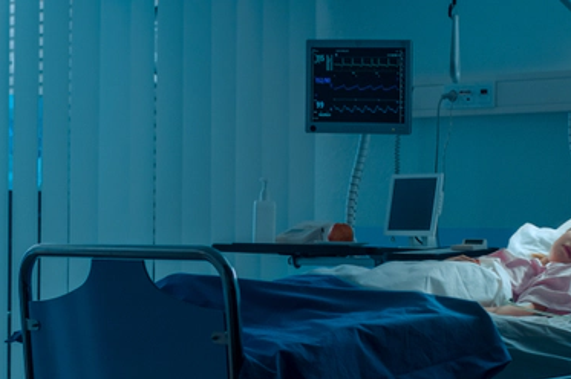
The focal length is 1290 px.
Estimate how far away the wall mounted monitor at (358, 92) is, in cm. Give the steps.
Edge pixels: (305, 87), (411, 87)
Actual size ~ 30.8 cm
Size in pixels = 411 - 305 = 106 px
Depth = focal length * actual size / size in pixels = 1290 * 30.8 / 106 = 374.8 cm
